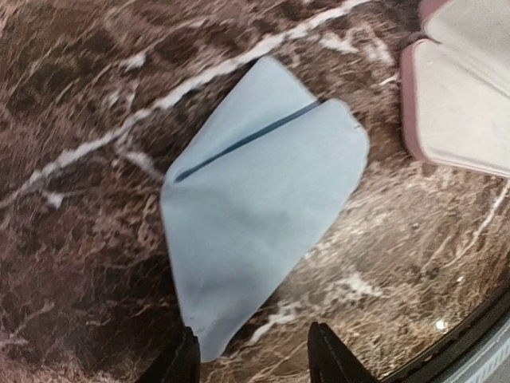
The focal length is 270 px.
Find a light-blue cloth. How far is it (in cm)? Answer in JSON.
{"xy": [266, 175], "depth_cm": 11.3}
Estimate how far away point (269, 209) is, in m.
0.115
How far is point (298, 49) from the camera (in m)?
0.115
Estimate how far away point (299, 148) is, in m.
0.115
